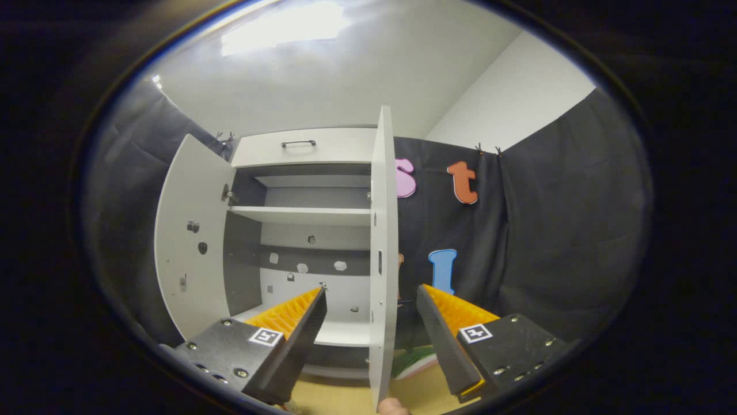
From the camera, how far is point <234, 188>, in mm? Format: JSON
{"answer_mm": 481}
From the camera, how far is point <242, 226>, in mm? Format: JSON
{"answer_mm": 558}
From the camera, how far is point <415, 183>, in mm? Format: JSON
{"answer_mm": 889}
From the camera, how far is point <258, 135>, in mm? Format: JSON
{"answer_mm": 514}
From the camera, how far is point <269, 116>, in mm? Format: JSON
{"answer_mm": 1635}
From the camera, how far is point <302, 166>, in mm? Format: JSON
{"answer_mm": 508}
